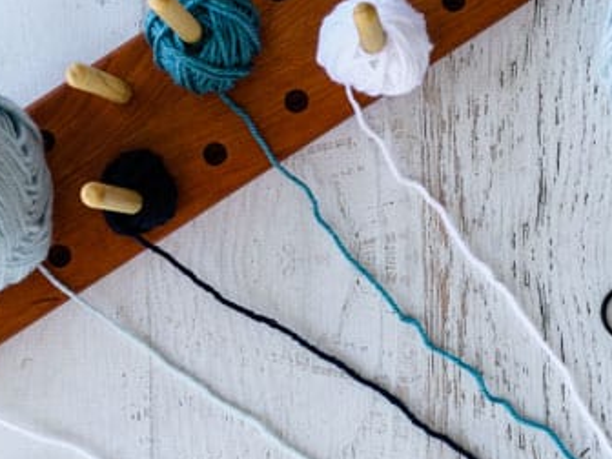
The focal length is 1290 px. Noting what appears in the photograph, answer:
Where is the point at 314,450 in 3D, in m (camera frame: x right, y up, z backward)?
(0.01, -0.15, -0.87)

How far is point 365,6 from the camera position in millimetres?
728

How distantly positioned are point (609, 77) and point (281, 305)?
0.86 ft

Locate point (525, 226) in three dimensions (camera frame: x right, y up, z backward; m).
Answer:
(0.15, 0.00, -0.86)

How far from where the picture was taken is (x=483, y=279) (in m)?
0.86

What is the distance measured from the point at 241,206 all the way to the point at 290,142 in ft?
0.19

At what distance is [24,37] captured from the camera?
90cm

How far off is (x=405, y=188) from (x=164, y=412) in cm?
22

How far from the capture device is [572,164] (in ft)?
2.81

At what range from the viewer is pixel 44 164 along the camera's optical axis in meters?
0.82

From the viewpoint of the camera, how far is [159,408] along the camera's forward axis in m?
0.88

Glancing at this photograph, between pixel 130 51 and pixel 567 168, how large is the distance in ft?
0.97

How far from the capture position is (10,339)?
2.92ft

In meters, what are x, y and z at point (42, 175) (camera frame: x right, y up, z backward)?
(-0.16, 0.03, -0.82)

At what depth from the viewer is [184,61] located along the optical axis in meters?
0.81

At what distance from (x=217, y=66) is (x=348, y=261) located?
0.16m

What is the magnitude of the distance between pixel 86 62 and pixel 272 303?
21cm

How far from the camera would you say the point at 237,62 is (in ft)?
2.71
